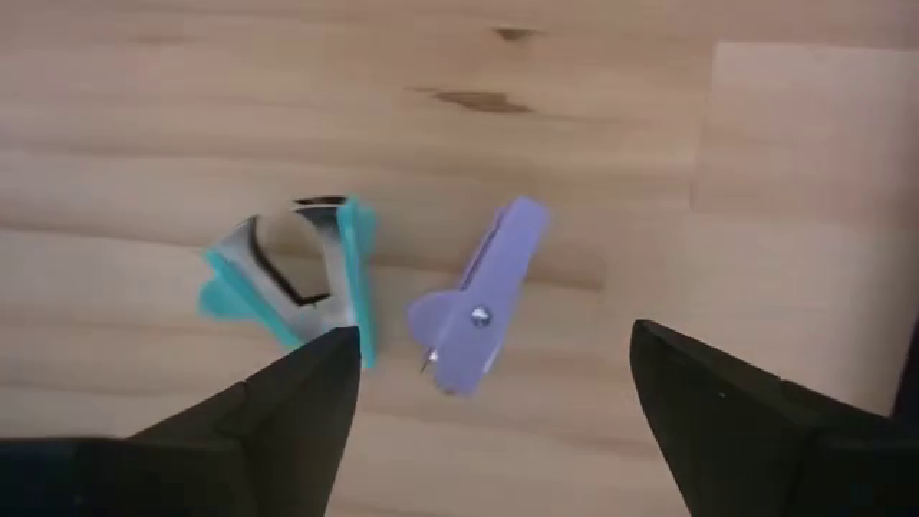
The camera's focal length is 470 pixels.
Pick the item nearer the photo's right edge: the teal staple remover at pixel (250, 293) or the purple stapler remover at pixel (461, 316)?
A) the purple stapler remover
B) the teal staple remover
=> A
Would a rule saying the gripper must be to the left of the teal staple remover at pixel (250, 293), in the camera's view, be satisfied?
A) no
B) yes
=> A
